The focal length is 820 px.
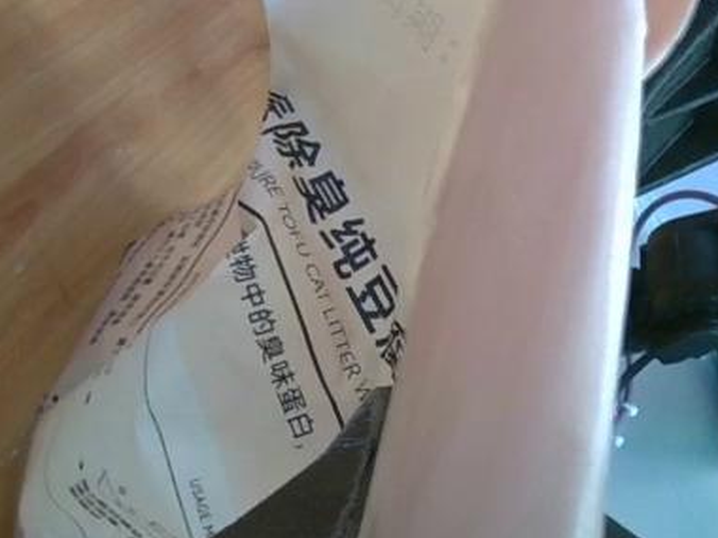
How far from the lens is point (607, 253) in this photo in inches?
3.08

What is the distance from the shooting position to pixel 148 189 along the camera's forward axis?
0.34m

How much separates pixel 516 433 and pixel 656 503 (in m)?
0.68

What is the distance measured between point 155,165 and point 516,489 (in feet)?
0.99

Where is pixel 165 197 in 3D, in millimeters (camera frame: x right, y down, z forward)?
(-79, -29, 349)

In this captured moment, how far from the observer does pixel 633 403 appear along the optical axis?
0.69 m

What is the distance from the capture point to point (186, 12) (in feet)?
1.27

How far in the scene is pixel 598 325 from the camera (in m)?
0.08

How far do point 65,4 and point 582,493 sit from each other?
32.2 centimetres

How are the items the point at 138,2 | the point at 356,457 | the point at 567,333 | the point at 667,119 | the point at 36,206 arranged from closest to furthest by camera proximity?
the point at 567,333, the point at 356,457, the point at 667,119, the point at 36,206, the point at 138,2

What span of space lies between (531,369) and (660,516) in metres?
0.69

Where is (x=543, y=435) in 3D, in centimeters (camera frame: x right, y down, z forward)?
(1.7, 1.5, 7.2)

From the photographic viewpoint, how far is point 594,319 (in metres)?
0.08

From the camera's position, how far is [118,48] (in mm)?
351

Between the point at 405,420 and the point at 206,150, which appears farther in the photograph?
the point at 206,150

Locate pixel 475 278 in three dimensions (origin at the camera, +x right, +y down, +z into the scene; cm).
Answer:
(1.2, 0.1, 8.0)

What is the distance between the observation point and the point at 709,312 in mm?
508

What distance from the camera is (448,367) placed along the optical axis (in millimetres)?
78

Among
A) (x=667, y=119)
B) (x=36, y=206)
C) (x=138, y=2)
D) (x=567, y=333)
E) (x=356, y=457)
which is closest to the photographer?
(x=567, y=333)

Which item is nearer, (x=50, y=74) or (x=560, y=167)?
(x=560, y=167)

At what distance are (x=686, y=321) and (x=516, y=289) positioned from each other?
1.591 feet

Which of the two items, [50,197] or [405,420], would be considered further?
[50,197]
